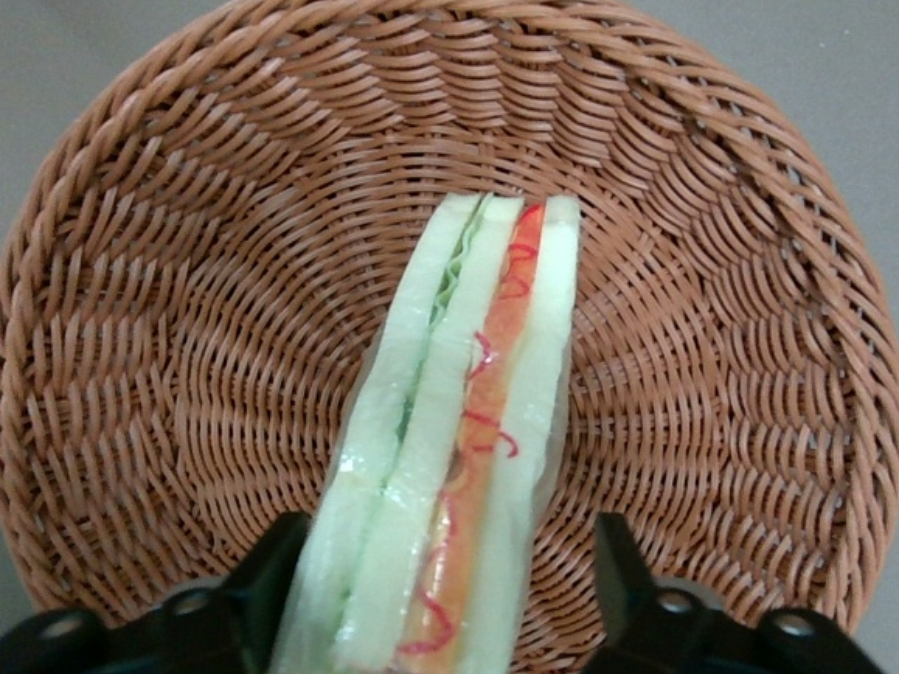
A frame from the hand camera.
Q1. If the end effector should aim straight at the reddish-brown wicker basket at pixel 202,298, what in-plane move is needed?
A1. 10.1 cm left / 5.6 cm up

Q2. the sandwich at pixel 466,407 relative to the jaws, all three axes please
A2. 0.4 cm right / 3.8 cm up / 1.1 cm back

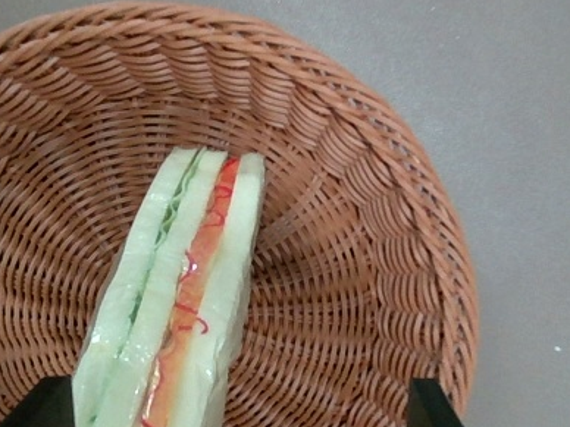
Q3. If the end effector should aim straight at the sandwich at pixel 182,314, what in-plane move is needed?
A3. 2.7 cm left / 0.3 cm up

